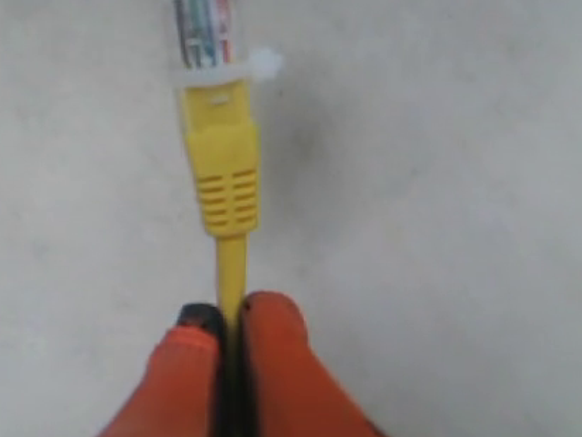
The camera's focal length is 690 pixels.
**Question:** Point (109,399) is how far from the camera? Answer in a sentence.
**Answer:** The range from the camera to point (109,399) is 17.2 centimeters.

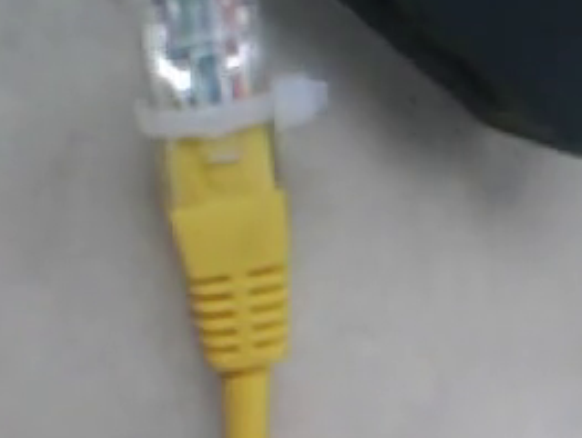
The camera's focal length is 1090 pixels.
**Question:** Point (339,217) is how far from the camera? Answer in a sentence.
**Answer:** The range from the camera to point (339,217) is 13.0 centimeters.

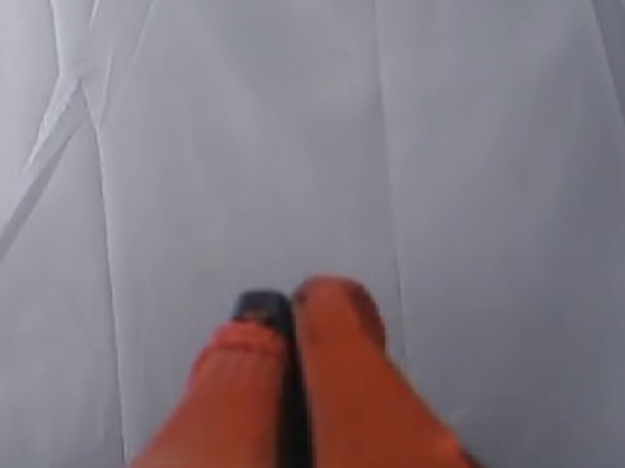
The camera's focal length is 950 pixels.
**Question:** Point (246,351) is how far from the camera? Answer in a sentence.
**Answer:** The range from the camera to point (246,351) is 10.0 centimeters.

